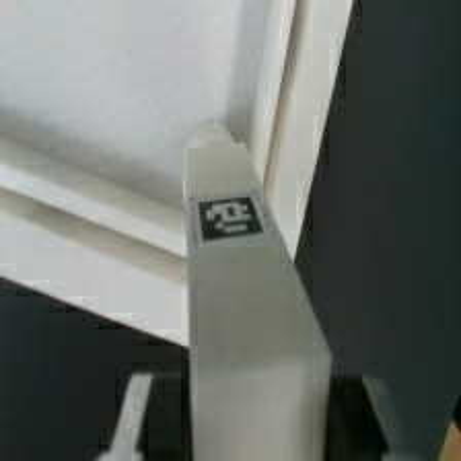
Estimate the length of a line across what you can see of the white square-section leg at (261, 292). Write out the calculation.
Physical span ≈ 3.0 cm
Edges: (191, 294), (304, 291)
Span in pixels = √((304 − 191)² + (294 − 291)²) = 113 px
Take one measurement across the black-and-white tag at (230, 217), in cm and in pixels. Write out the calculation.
Physical span ≈ 1.9 cm
Edges: (200, 222), (255, 214)
Span in pixels = √((255 − 200)² + (222 − 214)²) = 56 px
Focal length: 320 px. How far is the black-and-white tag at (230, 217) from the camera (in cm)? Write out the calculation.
Depth = focal length × physical span ÷ span in pixels = 320 × 1.9 ÷ 56 = 10.9 cm
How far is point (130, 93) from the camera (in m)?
0.182
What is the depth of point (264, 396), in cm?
7.0
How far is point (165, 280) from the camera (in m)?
0.179
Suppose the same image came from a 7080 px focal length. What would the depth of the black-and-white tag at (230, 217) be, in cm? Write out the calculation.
Depth = focal length × physical span ÷ span in pixels = 7080 × 1.9 ÷ 56 = 240.2 cm
